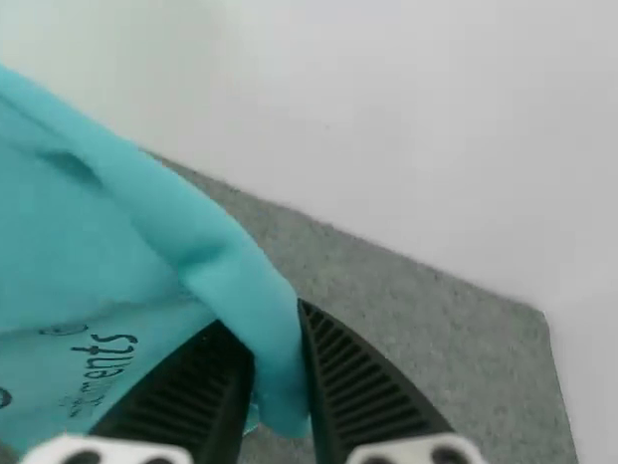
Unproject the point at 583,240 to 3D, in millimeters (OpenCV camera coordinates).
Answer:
(345, 11, 562)

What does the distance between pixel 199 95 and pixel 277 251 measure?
0.193 m

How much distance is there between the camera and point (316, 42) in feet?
1.424

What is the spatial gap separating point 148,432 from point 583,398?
624 mm

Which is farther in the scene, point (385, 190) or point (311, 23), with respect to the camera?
point (385, 190)

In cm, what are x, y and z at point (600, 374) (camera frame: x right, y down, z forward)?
(35.7, 17.5, 54.6)

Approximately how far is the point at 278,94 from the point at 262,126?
4.8 centimetres

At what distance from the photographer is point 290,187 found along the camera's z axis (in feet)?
1.875

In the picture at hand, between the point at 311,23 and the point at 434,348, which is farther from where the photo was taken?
the point at 434,348

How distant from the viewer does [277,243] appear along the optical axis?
0.520m

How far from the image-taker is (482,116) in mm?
462

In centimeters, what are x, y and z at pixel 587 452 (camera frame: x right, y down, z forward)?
(32.9, 26.0, 52.5)

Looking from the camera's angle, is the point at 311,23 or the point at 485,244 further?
the point at 485,244

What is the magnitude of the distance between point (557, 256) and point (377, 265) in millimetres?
243

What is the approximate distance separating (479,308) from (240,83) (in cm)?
41.0

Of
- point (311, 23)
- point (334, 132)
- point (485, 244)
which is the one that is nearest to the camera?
point (311, 23)

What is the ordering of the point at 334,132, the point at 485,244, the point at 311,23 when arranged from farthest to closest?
1. the point at 485,244
2. the point at 334,132
3. the point at 311,23

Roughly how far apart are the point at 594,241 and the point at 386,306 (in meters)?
0.278

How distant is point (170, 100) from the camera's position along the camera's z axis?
1.662 ft

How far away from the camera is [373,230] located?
1.928 feet

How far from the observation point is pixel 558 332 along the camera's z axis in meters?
0.618

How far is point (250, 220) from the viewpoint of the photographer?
525mm

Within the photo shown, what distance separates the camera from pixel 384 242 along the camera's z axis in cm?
59.0
